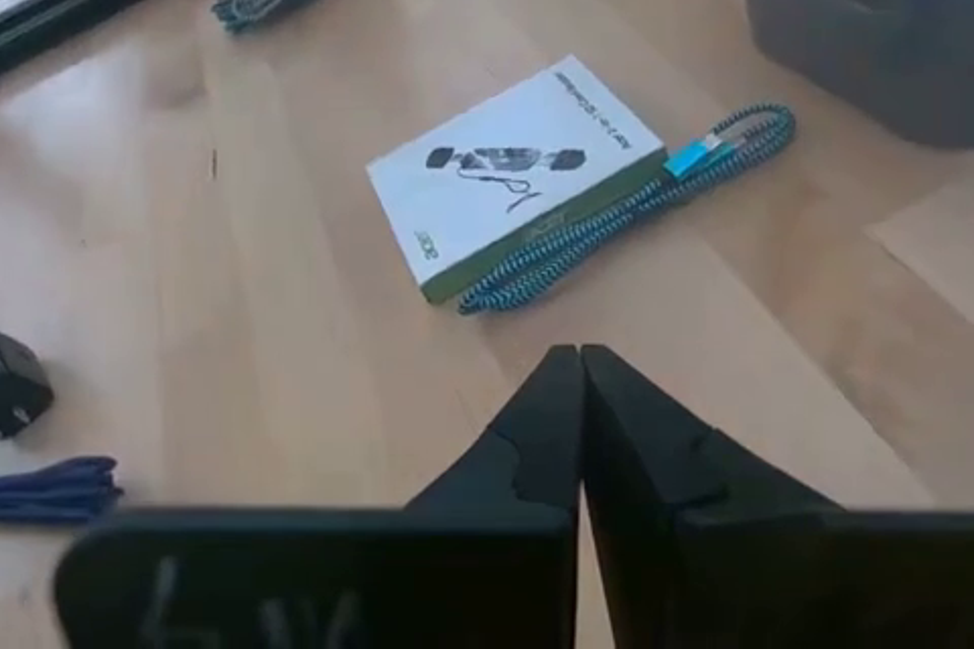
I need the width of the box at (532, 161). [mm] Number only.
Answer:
116
